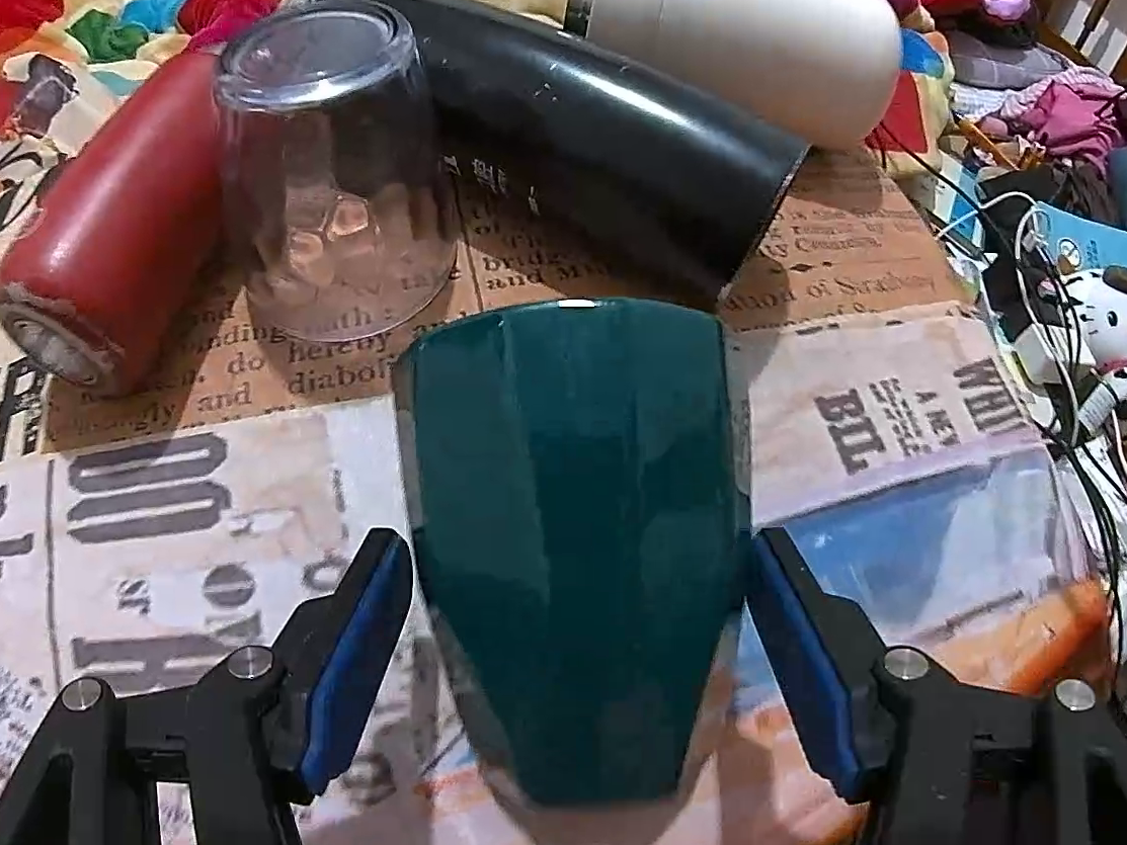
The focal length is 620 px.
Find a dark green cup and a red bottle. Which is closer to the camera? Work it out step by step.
Dark green cup: pixel (575, 472), depth ~ 9.2 cm
Red bottle: pixel (102, 266), depth ~ 12.6 cm
Compare the depths: 9.2 < 12.6
Answer: dark green cup
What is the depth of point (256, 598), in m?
0.138
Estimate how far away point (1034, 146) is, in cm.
67.5
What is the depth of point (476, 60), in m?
0.174
